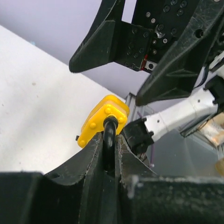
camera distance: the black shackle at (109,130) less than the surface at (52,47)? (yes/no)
Yes
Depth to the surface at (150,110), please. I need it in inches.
About 34.8 inches
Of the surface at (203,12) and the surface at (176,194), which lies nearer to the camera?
The surface at (176,194)
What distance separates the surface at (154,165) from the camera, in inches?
About 27.6 inches
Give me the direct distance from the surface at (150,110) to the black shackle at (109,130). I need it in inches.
About 30.0 inches
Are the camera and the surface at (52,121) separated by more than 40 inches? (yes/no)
No
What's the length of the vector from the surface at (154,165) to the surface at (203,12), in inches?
About 23.7 inches
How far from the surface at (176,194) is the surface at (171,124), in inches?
About 20.9 inches
